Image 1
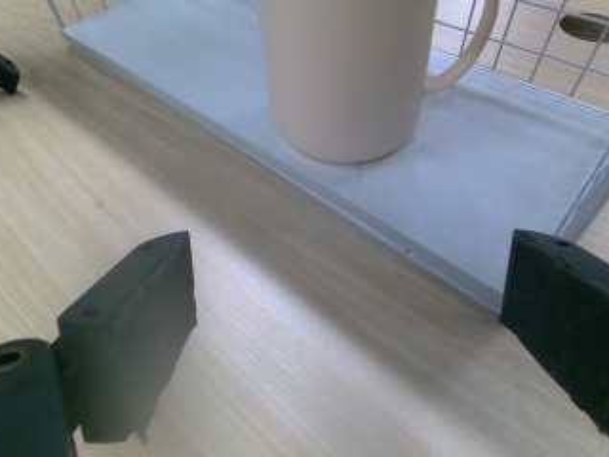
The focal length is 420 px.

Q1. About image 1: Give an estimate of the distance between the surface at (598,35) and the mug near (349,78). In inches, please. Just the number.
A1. 11.0

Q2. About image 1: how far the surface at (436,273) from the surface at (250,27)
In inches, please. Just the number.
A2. 9.7

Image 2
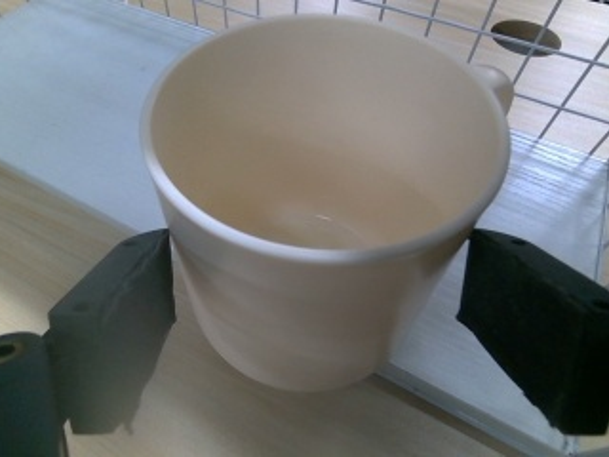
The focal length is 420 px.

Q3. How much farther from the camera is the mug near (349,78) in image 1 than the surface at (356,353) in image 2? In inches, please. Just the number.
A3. 3.1

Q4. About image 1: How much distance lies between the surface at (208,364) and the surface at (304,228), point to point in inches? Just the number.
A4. 3.2

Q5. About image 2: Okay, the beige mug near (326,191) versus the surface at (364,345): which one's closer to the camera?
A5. surface at (364,345)

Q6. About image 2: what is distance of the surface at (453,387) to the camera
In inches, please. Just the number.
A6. 5.9

